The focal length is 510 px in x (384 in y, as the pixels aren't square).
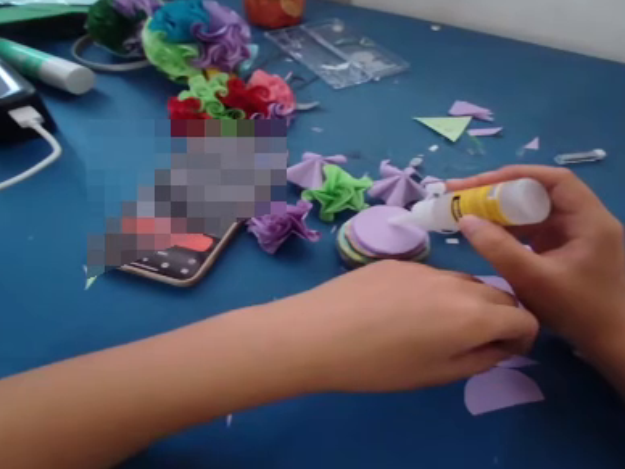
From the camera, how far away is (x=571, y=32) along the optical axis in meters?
0.549

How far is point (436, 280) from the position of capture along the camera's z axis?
222mm

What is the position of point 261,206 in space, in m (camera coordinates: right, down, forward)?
(-0.044, -0.033, 0.443)

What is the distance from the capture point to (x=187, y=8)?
0.383 m

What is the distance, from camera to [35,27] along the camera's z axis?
1.928 feet

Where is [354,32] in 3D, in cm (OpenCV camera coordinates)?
(4.3, -27.4, 51.3)

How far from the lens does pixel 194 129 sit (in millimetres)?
426

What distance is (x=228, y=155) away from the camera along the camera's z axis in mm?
436

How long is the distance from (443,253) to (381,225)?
49mm

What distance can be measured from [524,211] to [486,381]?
5.11 inches

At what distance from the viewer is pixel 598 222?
0.766ft

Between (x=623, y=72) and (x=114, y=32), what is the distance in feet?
1.594

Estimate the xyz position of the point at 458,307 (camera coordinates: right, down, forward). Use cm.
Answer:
(5.9, 3.9, 20.7)

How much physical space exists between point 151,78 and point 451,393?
406mm

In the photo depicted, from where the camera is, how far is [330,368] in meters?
0.205

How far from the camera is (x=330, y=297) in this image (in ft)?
0.735

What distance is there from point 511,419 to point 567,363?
0.182 ft
